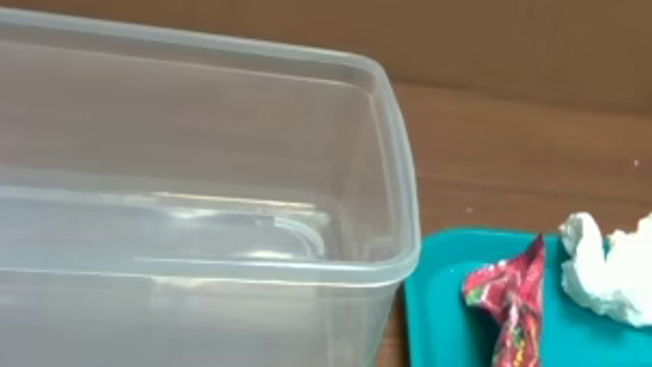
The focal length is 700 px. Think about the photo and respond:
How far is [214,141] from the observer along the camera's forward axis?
0.396m

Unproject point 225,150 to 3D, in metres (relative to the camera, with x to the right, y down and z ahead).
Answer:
(-0.053, -0.018, 0.399)

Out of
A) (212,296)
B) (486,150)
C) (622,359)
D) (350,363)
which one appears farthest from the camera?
(486,150)

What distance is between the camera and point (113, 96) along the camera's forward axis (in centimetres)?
38.0

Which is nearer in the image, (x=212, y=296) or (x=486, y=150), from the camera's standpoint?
(x=212, y=296)

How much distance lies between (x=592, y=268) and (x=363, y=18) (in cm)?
32.0

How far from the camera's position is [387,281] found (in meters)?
0.227

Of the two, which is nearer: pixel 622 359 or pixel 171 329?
pixel 171 329

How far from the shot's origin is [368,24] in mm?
599

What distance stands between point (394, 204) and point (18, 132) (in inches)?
8.79

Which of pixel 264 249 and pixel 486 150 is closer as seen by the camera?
pixel 264 249

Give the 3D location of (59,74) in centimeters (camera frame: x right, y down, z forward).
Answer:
(-13.0, -5.4, 37.3)

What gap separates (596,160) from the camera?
1.765 ft

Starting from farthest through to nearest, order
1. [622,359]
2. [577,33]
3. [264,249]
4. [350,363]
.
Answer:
1. [577,33]
2. [264,249]
3. [622,359]
4. [350,363]

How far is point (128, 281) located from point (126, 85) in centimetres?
17.7

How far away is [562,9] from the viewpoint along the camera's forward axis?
583mm

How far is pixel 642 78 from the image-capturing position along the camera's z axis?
617 mm

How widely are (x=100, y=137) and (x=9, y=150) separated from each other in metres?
0.046

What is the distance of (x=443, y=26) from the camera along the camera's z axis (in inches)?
23.48

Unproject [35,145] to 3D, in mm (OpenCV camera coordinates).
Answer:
(-149, -20, 397)

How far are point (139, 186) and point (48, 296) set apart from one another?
7.60 inches

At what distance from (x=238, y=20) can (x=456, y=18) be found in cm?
18.4

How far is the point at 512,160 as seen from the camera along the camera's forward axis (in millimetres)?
521
